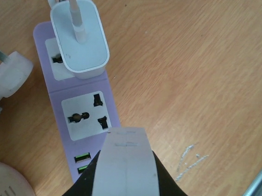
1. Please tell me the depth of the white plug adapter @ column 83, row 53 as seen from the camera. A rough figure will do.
~10 cm
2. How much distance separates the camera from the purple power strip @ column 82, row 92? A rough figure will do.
~14 cm
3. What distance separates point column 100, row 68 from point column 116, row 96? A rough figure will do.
~7 cm
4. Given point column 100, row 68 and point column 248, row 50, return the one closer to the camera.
point column 100, row 68
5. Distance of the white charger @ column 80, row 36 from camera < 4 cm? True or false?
false
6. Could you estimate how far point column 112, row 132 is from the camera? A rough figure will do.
~9 cm
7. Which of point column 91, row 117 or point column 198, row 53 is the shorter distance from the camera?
point column 91, row 117
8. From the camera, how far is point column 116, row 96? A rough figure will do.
~18 cm
